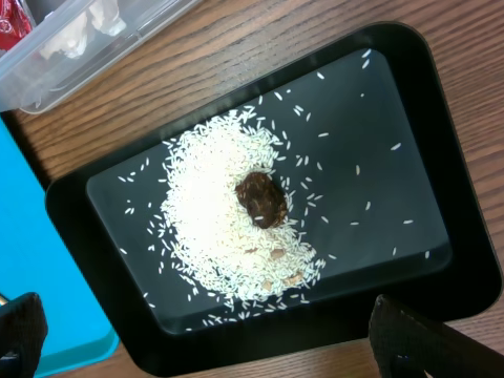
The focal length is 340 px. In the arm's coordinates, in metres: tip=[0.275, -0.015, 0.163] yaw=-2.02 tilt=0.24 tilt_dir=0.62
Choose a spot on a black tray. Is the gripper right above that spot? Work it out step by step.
Black tray: pixel (418, 125)
Going straight down, the gripper lands at: (256, 167)
Gap right in the picture ≈ 0.102 m
Gap up in the picture ≈ 0.036 m
Picture right, in the arm's axes = (cos(yaw), sin(yaw)) = (cos(-2.02), sin(-2.02)) = (-0.434, -0.901)
Picture up, in the arm's axes = (-sin(yaw), cos(yaw)) = (0.901, -0.434)
Move = gap right · picture right + gap up · picture up = 0.102 · (-0.434, -0.901) + 0.036 · (0.901, -0.434) = (-0.012, -0.108) m
Target = tip + move = (0.275, -0.015) + (-0.012, -0.108) = (0.263, -0.123) m
Distance to move = √((-0.012)² + (-0.108)²) = 0.109 m
Lined up (within 0.02 m)? 0.109 ≥ 0.02, so no
